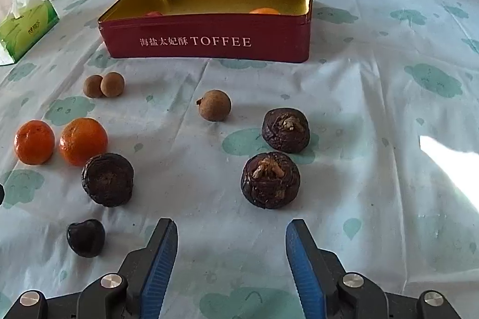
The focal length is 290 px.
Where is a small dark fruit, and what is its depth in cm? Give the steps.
Position in the image: (269, 182)
Endpoints: (241, 180), (300, 180)
Size in pixels = 300 − 241 = 59 px
True size ≈ 3.6 cm
Distance from the camera = focal length × true size / size in pixels = 290 × 3.6 / 59 = 17.7 cm
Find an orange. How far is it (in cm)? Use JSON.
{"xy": [84, 138], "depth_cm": 19.9}
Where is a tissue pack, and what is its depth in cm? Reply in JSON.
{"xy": [14, 38], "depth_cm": 35.2}
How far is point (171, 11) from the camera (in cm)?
36.9
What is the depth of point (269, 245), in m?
0.164
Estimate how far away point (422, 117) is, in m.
0.207
